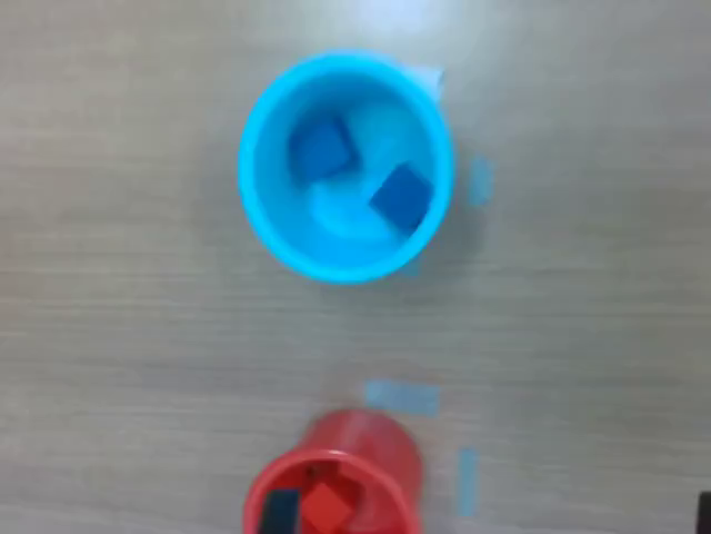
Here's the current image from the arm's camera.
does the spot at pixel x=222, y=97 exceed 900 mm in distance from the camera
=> no
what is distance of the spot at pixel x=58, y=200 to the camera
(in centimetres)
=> 42.2 cm
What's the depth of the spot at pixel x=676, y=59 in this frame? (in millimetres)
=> 332 mm
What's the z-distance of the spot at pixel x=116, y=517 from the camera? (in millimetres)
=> 468 mm
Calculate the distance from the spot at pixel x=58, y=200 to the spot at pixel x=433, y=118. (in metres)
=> 0.255 m
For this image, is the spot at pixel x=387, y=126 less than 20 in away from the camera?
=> yes
